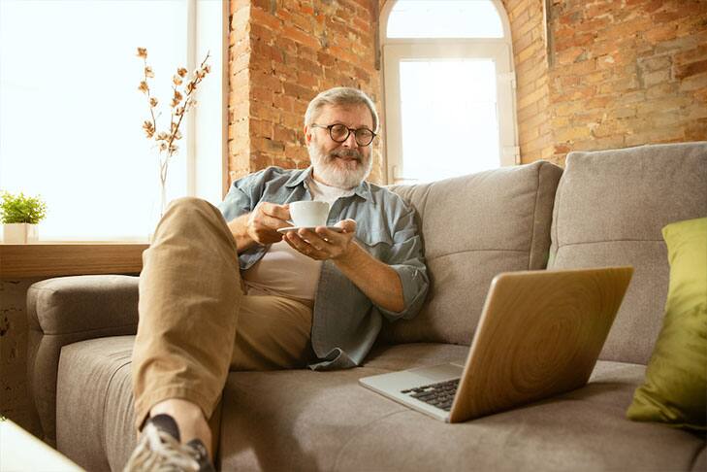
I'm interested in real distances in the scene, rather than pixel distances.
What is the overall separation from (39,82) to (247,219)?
65.3 inches

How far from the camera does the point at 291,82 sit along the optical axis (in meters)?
2.72

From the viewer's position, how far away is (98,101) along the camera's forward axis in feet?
7.99

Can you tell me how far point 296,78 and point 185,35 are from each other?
0.66m

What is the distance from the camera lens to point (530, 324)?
0.70 m

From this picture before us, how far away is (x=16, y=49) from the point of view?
2215 millimetres

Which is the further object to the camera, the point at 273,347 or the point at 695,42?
the point at 695,42

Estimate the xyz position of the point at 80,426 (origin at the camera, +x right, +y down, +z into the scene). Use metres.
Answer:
(-0.68, 0.48, 1.24)

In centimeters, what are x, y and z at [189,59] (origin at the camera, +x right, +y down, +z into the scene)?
(-91, -98, 276)

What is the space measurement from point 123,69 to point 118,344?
5.62 feet

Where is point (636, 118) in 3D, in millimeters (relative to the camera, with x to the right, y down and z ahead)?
(1743, -719, 3057)

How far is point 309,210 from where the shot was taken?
3.38ft

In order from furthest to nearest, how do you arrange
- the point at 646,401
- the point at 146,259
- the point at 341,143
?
the point at 341,143, the point at 146,259, the point at 646,401

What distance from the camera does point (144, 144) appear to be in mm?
2551

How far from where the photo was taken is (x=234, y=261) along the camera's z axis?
40.5 inches

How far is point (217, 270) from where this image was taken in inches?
36.8

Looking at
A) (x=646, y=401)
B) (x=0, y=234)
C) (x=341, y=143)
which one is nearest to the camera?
(x=646, y=401)

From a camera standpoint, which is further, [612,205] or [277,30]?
[277,30]

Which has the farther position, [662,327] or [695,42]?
[695,42]

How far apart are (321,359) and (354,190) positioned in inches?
22.5

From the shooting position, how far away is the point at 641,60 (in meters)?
3.05

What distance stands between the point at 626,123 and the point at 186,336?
3.13 m

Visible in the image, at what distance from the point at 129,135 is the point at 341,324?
1.84 metres
